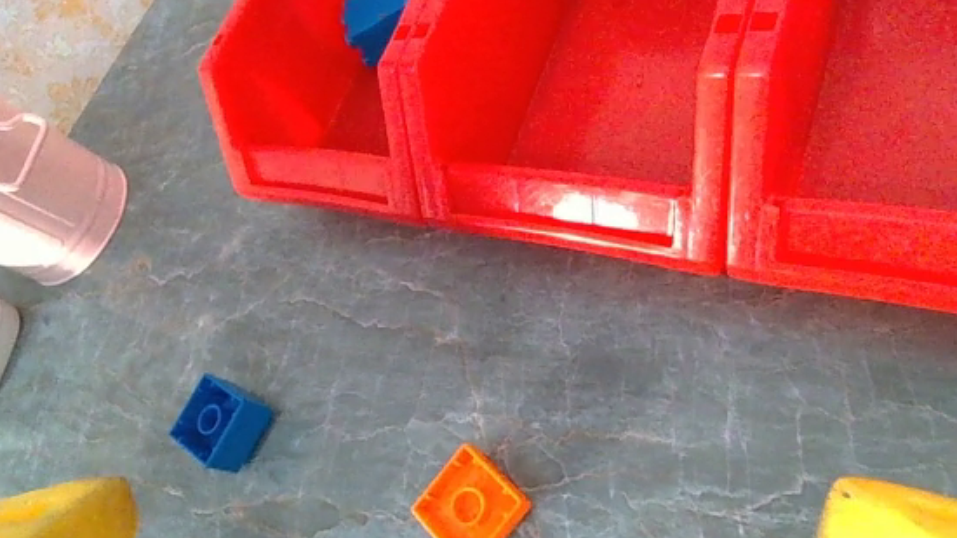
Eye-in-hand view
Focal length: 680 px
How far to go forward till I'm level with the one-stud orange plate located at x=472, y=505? roughly 111 mm
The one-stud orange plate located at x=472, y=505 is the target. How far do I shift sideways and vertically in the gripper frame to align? 2 mm left, 114 mm down
